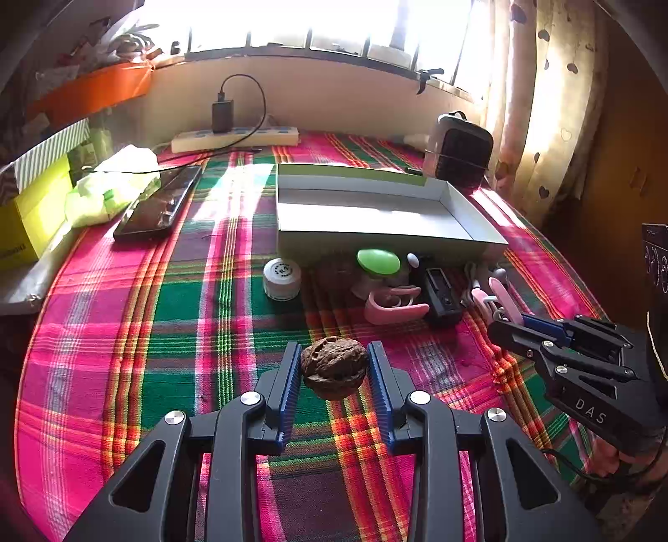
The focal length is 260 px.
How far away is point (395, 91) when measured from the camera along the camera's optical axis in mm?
508

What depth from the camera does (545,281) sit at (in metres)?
0.27

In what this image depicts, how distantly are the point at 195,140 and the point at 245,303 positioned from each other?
15.90 inches

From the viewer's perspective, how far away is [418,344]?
0.17 meters

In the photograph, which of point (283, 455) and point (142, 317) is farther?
point (142, 317)

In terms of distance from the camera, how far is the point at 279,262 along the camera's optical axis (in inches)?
7.20

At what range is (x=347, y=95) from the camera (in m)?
0.50

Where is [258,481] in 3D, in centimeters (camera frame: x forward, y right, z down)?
(9.7, -3.8, 10.0)

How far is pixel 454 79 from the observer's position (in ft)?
1.65

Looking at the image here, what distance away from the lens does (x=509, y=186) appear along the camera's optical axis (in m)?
0.50

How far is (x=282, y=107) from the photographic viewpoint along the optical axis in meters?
0.49

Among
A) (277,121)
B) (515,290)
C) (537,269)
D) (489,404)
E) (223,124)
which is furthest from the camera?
(277,121)

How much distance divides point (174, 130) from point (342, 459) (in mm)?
671

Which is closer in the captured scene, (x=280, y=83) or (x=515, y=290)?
(x=515, y=290)

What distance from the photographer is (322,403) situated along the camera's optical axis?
0.14 metres

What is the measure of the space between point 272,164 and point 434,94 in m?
0.53

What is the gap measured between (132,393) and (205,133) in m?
0.48

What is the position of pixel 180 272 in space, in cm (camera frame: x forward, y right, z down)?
(18.5, -12.7, -1.0)

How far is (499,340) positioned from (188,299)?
0.22 m

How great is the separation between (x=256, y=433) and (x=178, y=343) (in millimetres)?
110

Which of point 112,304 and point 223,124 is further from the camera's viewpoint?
point 223,124

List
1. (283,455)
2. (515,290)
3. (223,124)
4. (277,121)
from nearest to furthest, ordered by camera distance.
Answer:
(283,455), (515,290), (223,124), (277,121)

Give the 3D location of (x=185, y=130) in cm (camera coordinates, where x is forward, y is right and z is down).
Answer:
(44.8, -34.7, -35.8)
